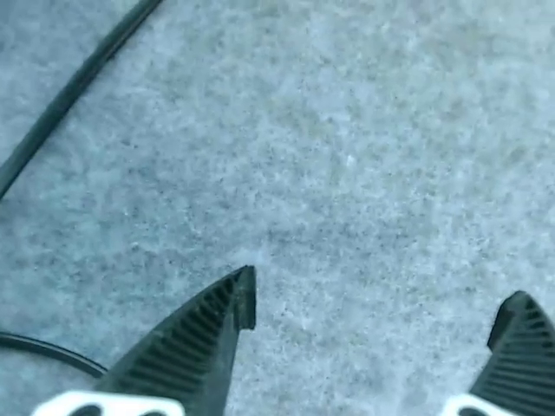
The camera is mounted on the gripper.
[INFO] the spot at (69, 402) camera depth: 3 inches
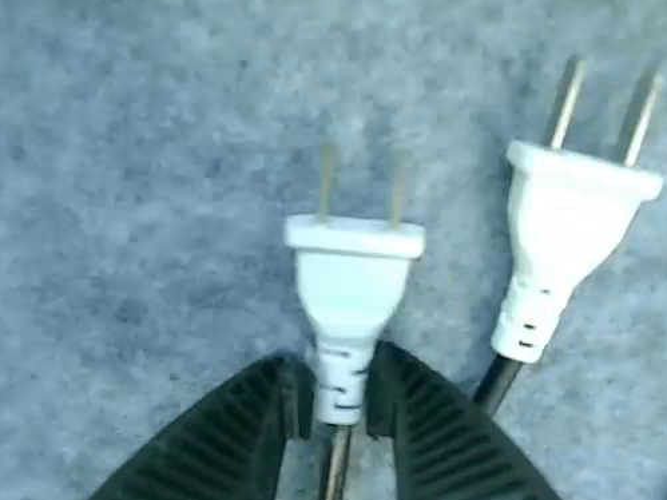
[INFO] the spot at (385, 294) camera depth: 5 inches
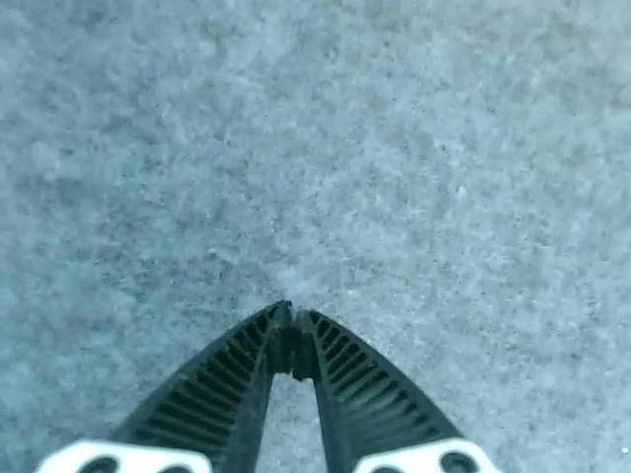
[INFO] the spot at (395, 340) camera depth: 5 inches
